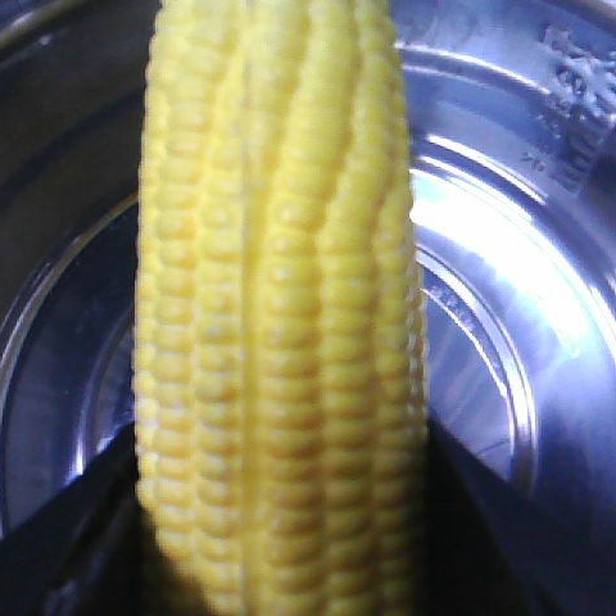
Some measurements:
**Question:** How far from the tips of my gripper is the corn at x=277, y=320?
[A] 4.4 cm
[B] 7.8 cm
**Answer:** [A] 4.4 cm

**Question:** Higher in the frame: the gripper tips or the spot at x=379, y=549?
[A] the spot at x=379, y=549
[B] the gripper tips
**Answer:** [B] the gripper tips

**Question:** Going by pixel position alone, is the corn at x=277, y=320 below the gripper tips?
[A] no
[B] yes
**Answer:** [A] no

